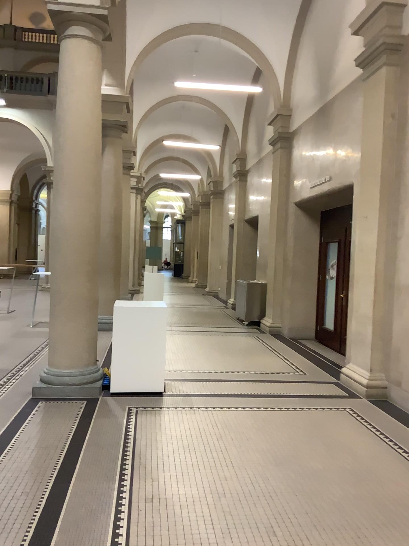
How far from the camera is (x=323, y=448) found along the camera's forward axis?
385 cm

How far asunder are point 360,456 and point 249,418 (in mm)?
1116

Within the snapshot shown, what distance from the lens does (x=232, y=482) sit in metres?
3.20

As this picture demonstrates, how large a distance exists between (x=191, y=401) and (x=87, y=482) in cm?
186

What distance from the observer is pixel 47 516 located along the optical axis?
2697mm

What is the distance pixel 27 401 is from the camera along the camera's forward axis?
4.61 meters

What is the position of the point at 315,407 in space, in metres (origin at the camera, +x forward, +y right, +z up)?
(4.88, 1.20, -1.51)

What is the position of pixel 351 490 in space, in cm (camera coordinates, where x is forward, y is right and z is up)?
(316, 103, -155)

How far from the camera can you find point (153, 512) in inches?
110

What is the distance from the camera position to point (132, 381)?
4.82m

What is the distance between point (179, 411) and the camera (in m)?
4.53

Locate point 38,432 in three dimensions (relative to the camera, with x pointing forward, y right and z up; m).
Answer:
(3.88, -1.41, -1.42)

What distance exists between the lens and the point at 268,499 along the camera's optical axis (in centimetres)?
300

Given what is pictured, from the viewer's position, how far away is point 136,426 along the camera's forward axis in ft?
13.4
